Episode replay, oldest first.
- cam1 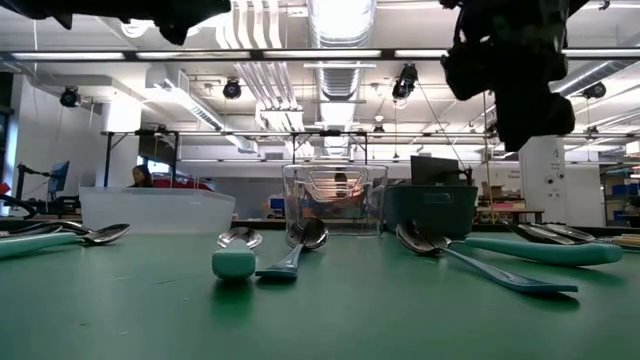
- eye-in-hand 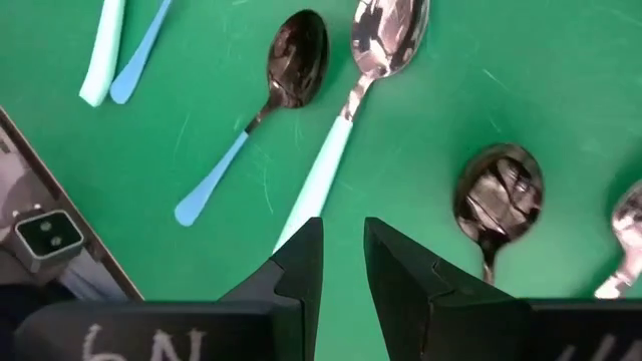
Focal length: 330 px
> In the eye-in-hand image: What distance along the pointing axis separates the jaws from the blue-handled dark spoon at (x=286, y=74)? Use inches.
around 4.2 in
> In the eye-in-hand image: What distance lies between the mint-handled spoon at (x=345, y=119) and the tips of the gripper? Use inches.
around 3.9 in
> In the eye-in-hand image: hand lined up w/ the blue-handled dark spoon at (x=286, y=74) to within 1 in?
nope
